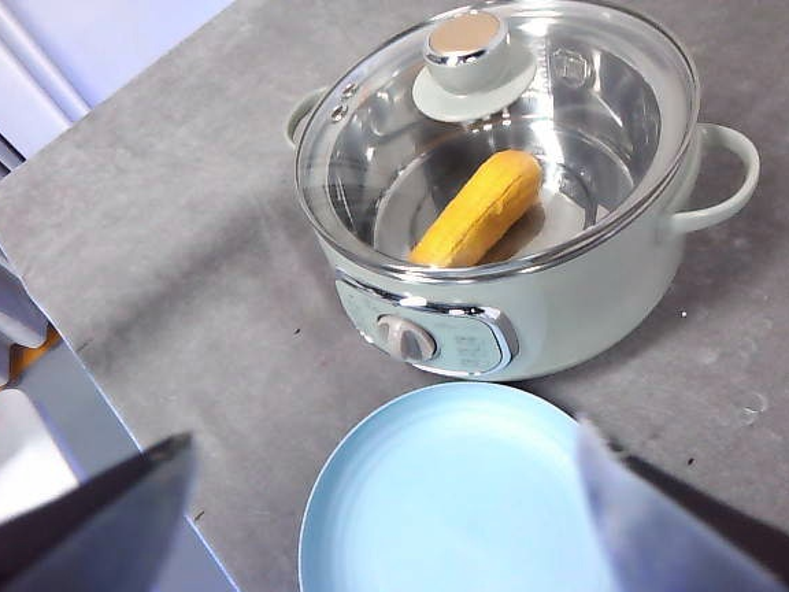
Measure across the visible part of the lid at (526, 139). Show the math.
Actual size ≈ 23.5 cm
Edge pixels: (300, 146), (689, 134)
Apparent size = sqrt((689 - 300)^2 + (146 - 134)^2) = 389 px
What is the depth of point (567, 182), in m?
0.467
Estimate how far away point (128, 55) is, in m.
1.381
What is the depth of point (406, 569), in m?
0.377
